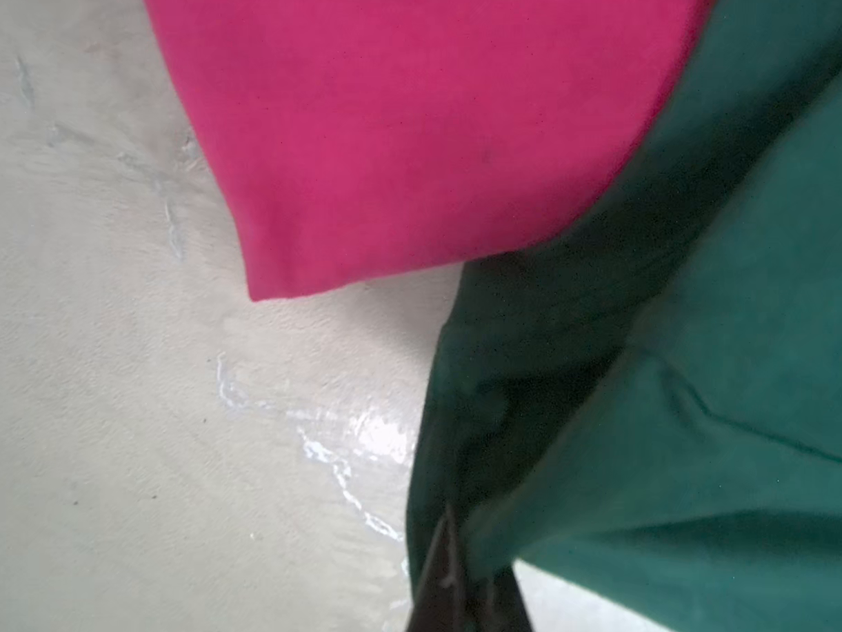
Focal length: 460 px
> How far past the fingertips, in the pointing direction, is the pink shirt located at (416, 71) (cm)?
Around 3.5 centimeters.
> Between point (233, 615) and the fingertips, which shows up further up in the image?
The fingertips.
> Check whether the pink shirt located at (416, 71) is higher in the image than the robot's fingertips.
Yes.
